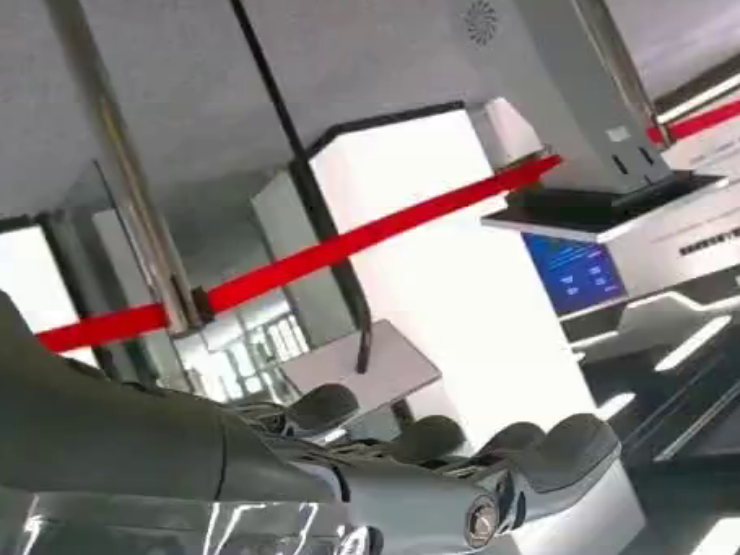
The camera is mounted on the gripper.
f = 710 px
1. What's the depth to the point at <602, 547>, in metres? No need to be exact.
About 3.62 metres
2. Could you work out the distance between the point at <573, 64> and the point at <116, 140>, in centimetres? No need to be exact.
About 91 centimetres
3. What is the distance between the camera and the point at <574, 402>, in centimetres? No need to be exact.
About 379 centimetres
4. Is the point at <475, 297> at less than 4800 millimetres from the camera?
Yes
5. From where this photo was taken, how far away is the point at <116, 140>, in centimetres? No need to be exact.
About 134 centimetres
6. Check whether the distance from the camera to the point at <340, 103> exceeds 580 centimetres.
No
